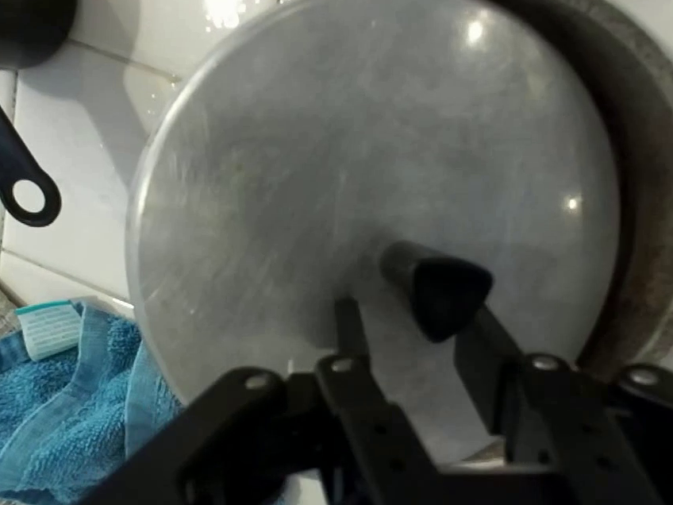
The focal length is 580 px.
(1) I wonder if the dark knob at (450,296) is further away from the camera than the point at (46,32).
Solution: No.
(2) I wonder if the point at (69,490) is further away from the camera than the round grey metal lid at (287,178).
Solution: Yes.
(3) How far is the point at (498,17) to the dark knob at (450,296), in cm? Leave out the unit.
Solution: 7.4
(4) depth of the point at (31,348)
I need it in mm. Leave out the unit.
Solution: 282
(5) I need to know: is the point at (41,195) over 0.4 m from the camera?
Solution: No.
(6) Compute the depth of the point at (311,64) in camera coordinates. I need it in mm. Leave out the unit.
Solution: 156
